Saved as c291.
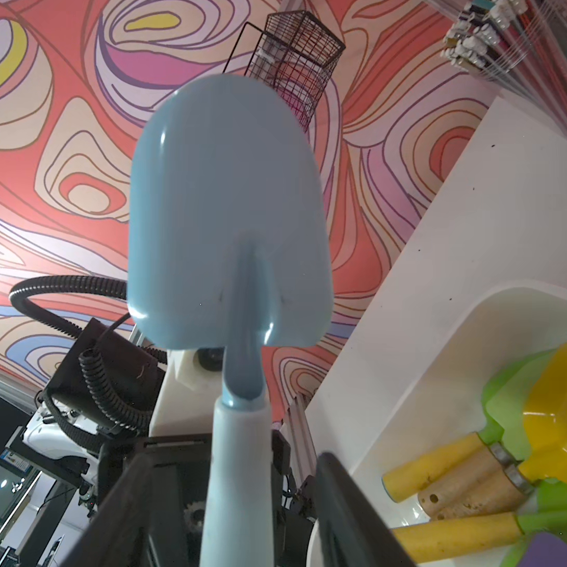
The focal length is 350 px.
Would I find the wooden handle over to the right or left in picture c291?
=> Right
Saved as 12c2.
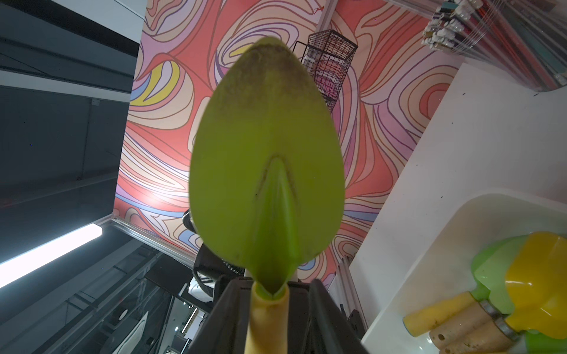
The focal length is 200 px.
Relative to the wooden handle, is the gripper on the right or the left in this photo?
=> Left
